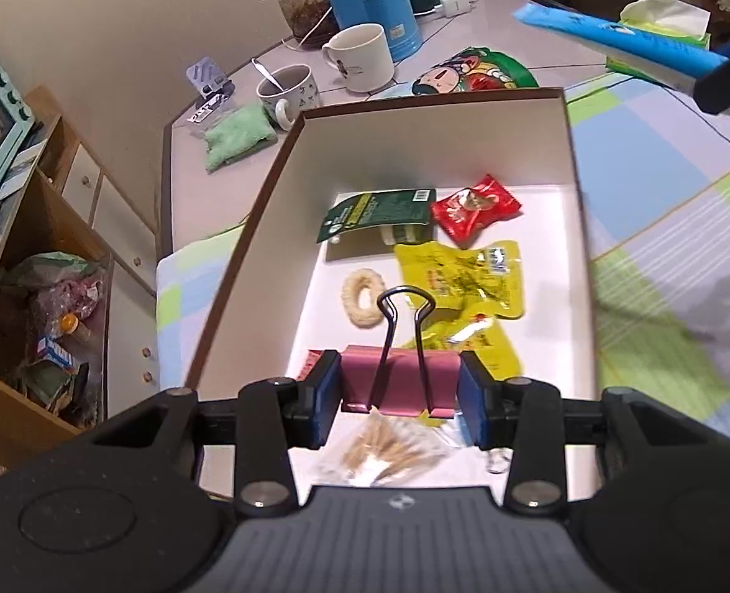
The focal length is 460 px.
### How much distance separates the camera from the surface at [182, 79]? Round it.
47 inches

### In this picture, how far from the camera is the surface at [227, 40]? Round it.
46 inches

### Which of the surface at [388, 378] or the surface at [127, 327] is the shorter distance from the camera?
The surface at [388, 378]

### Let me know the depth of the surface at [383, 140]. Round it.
17 inches

